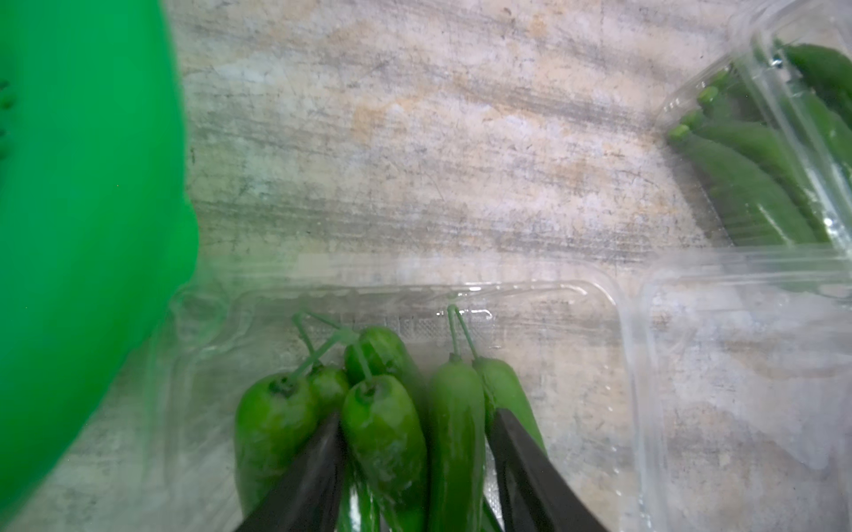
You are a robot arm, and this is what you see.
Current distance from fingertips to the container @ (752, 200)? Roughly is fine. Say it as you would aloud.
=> Nineteen centimetres.
